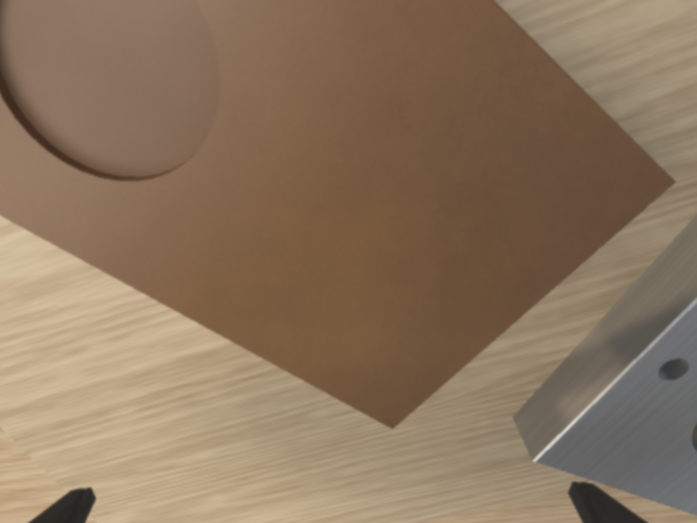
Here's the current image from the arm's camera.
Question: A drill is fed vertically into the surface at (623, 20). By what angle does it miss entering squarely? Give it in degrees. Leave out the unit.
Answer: 0

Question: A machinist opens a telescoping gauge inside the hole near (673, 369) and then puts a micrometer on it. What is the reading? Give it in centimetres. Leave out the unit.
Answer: 0.8

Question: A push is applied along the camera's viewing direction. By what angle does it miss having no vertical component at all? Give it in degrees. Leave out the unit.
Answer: 62

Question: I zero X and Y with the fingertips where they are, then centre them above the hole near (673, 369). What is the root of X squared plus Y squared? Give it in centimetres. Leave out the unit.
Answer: 9.5

